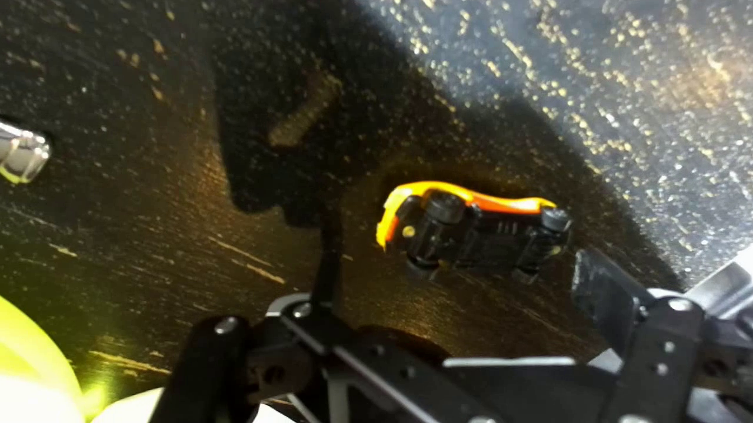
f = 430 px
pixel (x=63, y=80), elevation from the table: 0cm
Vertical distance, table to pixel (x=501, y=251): 2cm
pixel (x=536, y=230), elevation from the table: 2cm
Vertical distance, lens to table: 13cm
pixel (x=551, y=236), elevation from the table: 2cm
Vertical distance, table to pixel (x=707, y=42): 0cm
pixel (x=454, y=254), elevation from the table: 2cm
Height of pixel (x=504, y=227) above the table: 2cm
